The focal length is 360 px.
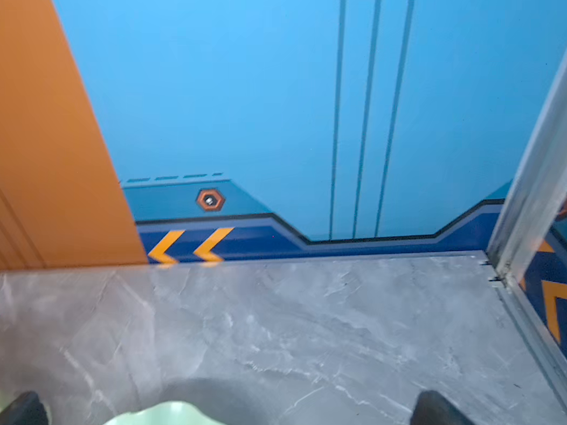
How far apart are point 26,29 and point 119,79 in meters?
0.115

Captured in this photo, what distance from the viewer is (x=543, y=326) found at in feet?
1.899

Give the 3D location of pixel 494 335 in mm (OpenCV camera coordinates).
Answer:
(265, 147, 514)

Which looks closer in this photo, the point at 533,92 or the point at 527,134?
the point at 533,92

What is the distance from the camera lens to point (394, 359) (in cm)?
48.9

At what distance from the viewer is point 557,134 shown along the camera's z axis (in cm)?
49.4

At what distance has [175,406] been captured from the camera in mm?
382

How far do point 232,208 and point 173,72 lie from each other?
0.711ft

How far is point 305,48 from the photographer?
0.431 metres

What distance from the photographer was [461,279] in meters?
0.581

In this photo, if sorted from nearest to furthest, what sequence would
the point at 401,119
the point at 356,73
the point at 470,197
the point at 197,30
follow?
the point at 197,30 < the point at 356,73 < the point at 401,119 < the point at 470,197

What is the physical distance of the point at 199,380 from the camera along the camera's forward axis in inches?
18.40

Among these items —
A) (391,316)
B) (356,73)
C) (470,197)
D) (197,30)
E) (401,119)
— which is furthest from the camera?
(470,197)

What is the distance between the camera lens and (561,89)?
0.472m

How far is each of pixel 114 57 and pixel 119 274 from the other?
1.114 ft

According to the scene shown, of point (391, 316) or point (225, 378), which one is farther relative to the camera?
point (391, 316)

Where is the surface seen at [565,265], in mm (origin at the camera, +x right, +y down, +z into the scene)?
(363, 65, 536)

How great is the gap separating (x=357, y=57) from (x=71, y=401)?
540 millimetres

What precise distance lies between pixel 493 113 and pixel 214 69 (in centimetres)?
35.5

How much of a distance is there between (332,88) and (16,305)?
58.8 cm

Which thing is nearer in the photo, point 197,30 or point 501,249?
point 197,30

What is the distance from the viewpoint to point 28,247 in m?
0.602

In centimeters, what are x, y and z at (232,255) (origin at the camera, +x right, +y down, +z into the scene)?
(-9.4, 6.9, 63.1)
